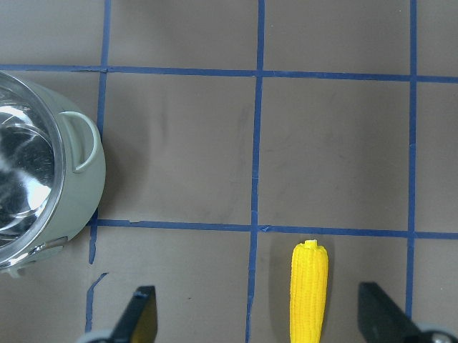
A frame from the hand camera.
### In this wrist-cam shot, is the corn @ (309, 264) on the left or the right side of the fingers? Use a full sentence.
To grasp the corn @ (309, 264), the jaws have to slide right.

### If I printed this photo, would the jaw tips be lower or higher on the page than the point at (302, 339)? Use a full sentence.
In the photo, the jaw tips appear higher than the point at (302, 339).

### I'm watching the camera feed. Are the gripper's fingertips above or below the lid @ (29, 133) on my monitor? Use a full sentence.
The gripper's fingertips appear below the lid @ (29, 133) in the image.

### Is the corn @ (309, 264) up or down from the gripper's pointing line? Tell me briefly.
Shift down.

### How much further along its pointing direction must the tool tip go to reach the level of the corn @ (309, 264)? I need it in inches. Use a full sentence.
Moving straight along its axis, the tool tip reaches the level of the corn @ (309, 264) after 11.3 in.

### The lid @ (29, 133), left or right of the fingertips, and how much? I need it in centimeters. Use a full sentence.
Measured sideways from the fingers, the position of the lid @ (29, 133) is 29.4 cm left.

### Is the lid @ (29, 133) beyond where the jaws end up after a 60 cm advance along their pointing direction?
no

